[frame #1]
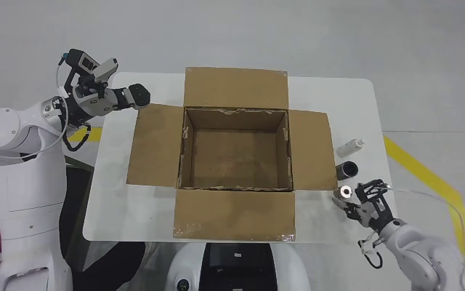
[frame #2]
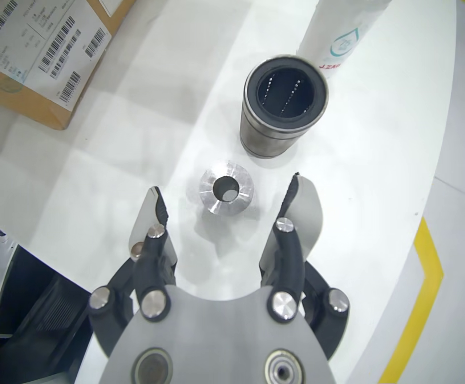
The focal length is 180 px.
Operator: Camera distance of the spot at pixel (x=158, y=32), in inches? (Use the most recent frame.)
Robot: 7.4
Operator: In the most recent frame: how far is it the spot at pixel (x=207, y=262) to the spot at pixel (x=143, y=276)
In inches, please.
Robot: 4.1
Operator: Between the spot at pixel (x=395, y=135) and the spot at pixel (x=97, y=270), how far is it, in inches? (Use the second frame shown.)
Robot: 13.1
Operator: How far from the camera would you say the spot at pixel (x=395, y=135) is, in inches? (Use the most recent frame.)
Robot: 6.3
